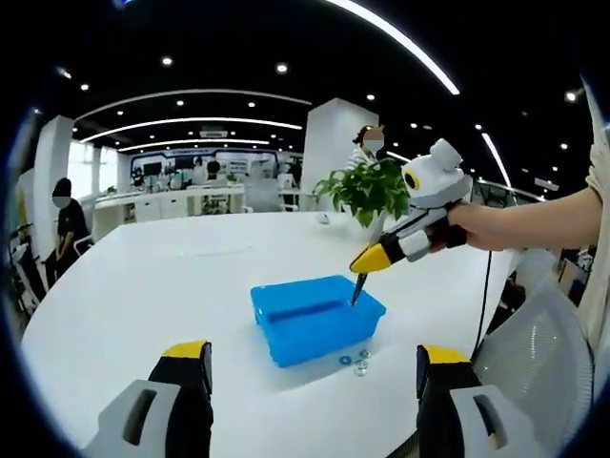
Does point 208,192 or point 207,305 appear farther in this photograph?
point 208,192

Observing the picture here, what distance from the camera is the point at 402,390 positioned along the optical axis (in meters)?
0.183

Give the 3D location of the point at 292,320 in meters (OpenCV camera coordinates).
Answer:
(-0.038, 0.114, 0.302)

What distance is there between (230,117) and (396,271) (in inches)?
184.37

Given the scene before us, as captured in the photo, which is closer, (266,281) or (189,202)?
(266,281)

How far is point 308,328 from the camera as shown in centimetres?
28.8

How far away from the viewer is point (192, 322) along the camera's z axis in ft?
0.843

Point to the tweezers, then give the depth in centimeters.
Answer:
(357, 289), 25.5 centimeters

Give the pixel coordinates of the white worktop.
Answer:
(144, 287)

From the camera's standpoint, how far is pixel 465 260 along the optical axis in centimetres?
68.7

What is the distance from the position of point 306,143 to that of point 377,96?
152.8cm

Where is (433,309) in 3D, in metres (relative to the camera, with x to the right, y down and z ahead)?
(0.245, 0.130, 0.356)

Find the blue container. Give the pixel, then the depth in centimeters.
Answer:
[305,325], 29.4 centimeters

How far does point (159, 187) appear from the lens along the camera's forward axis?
361.7 centimetres

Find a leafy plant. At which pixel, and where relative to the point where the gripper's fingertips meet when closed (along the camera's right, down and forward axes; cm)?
(367, 191), offset (17.4, -25.4, 54.9)

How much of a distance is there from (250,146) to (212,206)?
184.9cm

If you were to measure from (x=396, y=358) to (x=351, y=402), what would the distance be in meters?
0.100

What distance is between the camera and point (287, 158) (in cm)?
467.9

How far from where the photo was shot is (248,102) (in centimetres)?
313.0

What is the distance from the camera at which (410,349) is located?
0.832ft

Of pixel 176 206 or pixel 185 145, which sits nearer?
pixel 176 206
